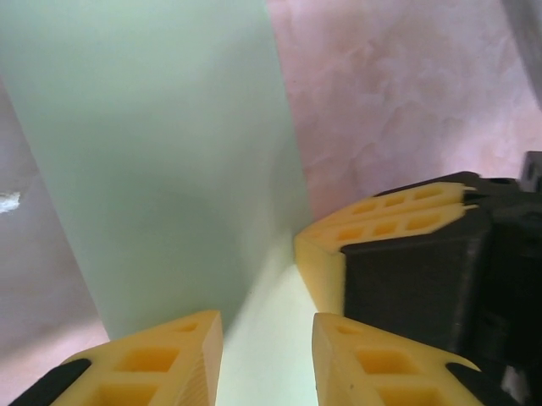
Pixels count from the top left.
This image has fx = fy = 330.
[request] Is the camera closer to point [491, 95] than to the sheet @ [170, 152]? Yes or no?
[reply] No.
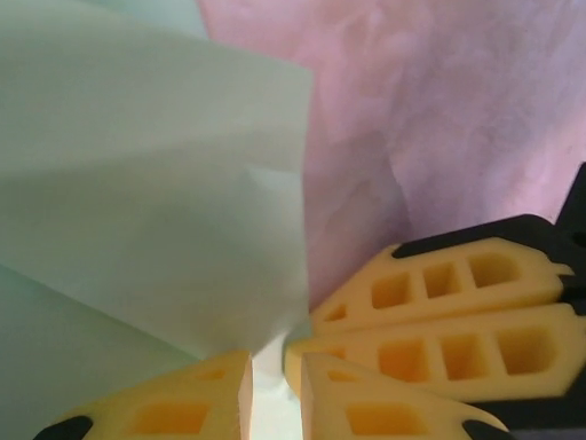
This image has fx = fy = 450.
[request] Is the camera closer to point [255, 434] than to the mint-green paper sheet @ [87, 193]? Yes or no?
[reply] No.
